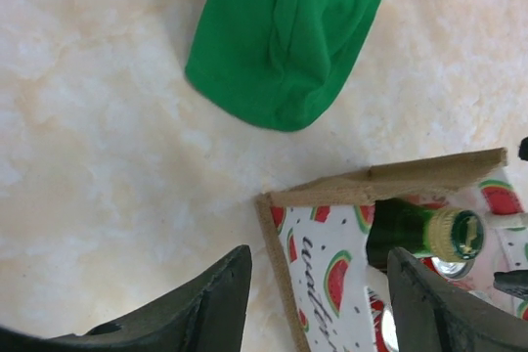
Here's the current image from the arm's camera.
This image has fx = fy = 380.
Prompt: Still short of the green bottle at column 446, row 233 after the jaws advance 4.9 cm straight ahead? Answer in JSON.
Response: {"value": false}

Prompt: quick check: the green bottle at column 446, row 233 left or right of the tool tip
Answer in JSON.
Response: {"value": "right"}

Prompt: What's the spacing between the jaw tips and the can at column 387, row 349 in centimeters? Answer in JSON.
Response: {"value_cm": 13.7}

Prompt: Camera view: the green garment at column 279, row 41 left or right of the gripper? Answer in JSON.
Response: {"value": "left"}

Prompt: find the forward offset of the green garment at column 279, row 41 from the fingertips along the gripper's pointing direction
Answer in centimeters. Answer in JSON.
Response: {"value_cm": 21.2}

